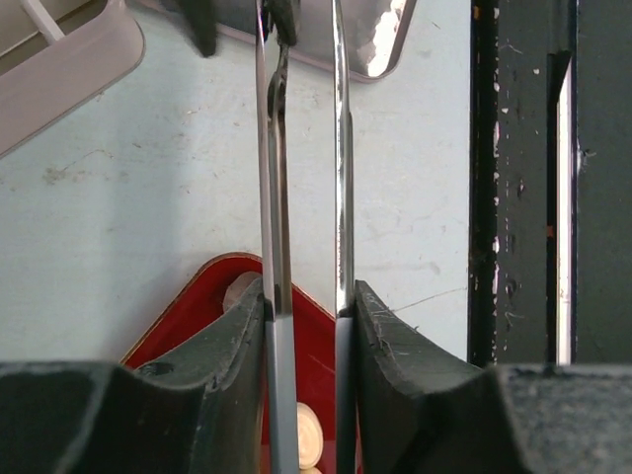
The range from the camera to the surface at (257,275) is 9.9 in.
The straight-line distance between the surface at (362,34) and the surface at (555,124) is 6.0 in.
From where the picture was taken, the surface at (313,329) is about 10.7 in away.
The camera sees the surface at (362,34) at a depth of 11.3 in.
